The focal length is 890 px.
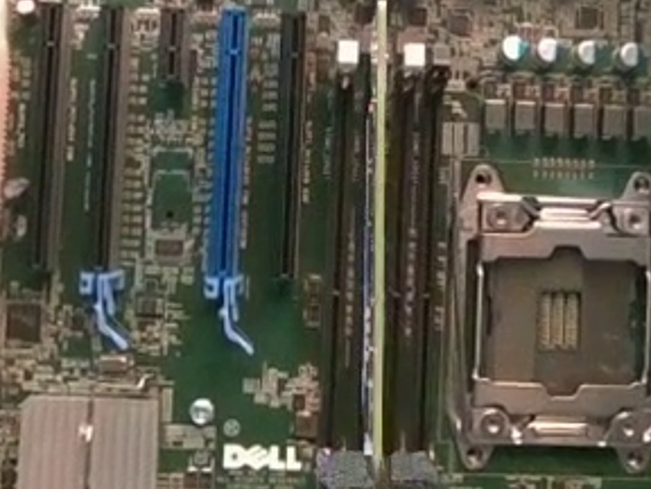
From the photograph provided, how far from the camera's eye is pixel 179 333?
31.0cm

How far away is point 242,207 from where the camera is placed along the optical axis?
30.6 cm

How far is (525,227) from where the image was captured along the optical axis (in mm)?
307

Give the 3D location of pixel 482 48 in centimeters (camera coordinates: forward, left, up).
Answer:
(30.7, -5.5, 6.9)

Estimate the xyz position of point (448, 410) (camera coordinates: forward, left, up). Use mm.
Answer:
(312, -42, -56)

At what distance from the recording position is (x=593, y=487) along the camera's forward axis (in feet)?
1.041

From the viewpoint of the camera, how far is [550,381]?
0.312 m

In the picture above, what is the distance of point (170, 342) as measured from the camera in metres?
0.310

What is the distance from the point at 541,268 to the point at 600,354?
3.6 cm

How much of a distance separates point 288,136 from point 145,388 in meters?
0.097

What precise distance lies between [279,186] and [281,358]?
59mm

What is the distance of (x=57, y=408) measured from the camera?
30.1 cm

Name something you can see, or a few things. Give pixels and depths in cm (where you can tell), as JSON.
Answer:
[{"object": "CPU socket", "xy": [563, 306], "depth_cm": 31.1}, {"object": "ram", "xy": [383, 238]}]

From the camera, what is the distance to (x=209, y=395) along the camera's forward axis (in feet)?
1.021

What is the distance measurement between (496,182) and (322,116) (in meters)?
0.065
